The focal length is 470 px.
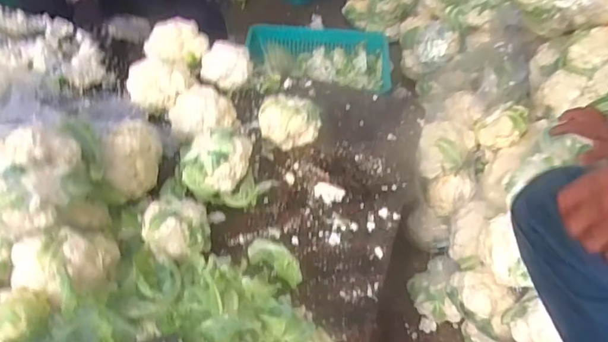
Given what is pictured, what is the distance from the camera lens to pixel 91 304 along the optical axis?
816 mm

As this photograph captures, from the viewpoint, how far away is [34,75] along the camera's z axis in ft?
4.347

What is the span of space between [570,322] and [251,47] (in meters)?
1.529

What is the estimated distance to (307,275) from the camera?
3.248 ft

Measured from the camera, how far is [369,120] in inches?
53.95

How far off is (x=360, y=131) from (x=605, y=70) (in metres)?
0.635

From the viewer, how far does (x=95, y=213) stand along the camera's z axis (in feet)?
3.283

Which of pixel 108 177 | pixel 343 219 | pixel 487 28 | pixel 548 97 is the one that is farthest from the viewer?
pixel 487 28

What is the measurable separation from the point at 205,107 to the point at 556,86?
950 millimetres

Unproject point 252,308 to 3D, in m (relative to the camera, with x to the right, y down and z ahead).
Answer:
(-0.098, 0.258, 0.884)

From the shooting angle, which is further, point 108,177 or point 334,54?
point 334,54

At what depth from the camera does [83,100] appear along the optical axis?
4.487 ft

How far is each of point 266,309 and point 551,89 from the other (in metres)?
0.986

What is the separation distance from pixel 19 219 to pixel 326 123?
79.7 cm

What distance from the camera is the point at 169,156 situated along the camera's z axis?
1.185 meters

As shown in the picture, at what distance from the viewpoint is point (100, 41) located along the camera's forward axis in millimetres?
1501

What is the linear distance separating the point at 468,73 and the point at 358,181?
88.7 cm

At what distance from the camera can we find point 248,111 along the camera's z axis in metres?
1.354

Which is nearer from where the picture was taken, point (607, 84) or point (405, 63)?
point (607, 84)

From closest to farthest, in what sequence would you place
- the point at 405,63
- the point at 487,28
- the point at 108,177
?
1. the point at 108,177
2. the point at 487,28
3. the point at 405,63

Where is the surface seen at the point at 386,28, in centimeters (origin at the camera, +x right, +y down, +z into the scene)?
(42.2, -73.3, 241.5)

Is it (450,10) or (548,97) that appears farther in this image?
(450,10)

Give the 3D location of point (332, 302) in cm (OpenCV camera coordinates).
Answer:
(5.8, 26.7, 95.3)
